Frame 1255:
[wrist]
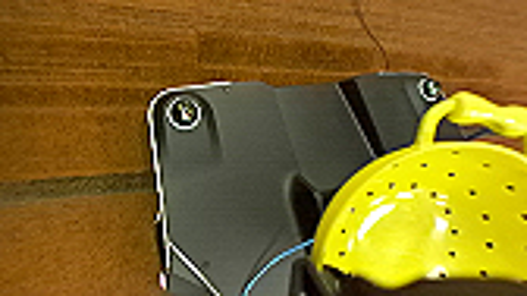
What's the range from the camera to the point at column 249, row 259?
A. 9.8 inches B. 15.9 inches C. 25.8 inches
B
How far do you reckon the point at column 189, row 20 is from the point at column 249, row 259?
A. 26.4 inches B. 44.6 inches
A
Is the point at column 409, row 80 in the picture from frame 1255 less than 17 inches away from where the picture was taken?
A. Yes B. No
B
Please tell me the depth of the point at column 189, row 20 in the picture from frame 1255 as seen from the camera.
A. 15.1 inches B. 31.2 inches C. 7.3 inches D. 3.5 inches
B
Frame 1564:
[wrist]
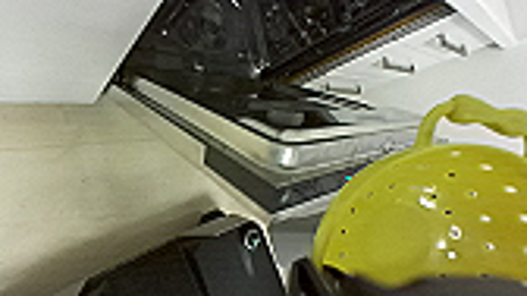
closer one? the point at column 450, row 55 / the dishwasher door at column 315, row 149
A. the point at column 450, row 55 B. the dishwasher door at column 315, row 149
B
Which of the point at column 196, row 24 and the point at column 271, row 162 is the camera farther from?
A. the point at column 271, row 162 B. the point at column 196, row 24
B
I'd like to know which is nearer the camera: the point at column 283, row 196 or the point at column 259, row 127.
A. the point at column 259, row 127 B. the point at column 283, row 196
B
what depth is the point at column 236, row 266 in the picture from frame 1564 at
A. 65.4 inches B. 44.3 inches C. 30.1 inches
C
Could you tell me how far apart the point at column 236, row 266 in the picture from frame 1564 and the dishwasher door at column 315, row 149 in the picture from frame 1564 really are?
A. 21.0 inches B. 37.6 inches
A
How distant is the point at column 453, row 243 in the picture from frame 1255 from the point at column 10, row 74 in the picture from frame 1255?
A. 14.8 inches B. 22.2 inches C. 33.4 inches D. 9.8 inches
C
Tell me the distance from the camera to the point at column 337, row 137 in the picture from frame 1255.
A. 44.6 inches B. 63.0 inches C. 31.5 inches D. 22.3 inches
D
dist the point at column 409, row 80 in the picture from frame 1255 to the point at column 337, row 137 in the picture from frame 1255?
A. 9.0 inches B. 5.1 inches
A
